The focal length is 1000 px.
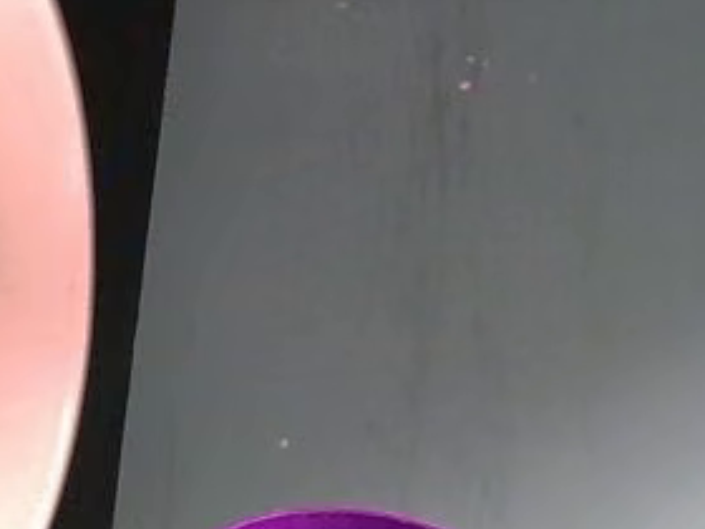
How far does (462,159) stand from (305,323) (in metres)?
0.197

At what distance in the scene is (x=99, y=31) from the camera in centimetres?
44.7

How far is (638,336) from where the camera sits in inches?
31.81

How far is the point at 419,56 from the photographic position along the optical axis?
910 mm

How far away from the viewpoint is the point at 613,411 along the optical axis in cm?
78.8

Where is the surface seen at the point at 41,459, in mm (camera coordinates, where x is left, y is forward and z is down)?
(64, 197, 40)

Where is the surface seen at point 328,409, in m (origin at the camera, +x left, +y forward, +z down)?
(0.020, 0.801, 0.117)

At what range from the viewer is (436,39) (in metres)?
0.915

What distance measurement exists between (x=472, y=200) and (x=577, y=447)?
22.2cm

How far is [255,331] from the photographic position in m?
0.829

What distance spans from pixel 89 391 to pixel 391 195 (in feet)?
1.522

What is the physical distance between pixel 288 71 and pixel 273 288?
21.2 centimetres

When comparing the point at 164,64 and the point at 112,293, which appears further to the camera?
the point at 164,64

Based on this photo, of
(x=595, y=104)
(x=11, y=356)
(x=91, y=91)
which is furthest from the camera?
(x=595, y=104)

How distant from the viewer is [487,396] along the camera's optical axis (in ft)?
2.615

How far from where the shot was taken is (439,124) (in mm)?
883

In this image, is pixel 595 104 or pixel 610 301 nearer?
pixel 610 301

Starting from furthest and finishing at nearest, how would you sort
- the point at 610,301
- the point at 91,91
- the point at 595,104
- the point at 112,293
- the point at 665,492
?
1. the point at 595,104
2. the point at 610,301
3. the point at 665,492
4. the point at 112,293
5. the point at 91,91

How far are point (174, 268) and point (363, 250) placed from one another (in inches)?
6.46

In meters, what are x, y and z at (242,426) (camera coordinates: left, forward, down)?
(0.090, 0.801, 0.132)

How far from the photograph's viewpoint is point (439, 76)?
0.901 m

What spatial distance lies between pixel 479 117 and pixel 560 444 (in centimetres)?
29.1

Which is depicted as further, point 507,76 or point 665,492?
point 507,76
